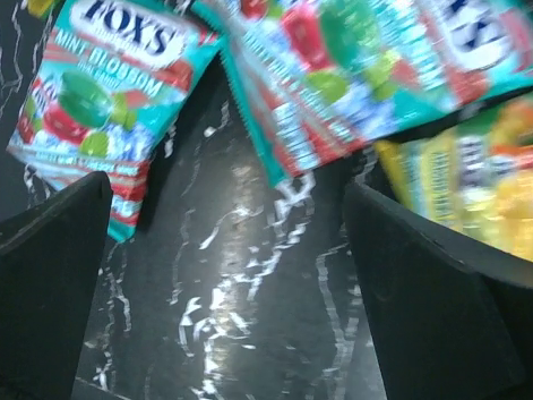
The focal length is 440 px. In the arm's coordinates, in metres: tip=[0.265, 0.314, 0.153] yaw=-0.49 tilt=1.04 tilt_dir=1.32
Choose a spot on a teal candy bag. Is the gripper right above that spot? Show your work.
Teal candy bag: at (123, 62)
Going straight down, the gripper lands at: (308, 193)
Offset right in the image: about -0.113 m
Offset up in the image: about 0.086 m
Image right, in the arm's axes = (cos(yaw), sin(yaw)) = (cos(-0.49), sin(-0.49)) = (0.882, -0.471)
Image up, in the arm's axes = (-sin(yaw), cos(yaw)) = (0.471, 0.882)
Move = offset right * image right + offset up * image up = -0.113 * (0.882, -0.471) + 0.086 * (0.471, 0.882) = (-0.059, 0.129) m
New position = tip + move = (0.265, 0.314) + (-0.059, 0.129) = (0.206, 0.443) m
Length of the move = sqrt((-0.059)^2 + 0.129^2) = 0.142 m
Lined up (within 0.02 m)? 0.142 >= 0.02, so no
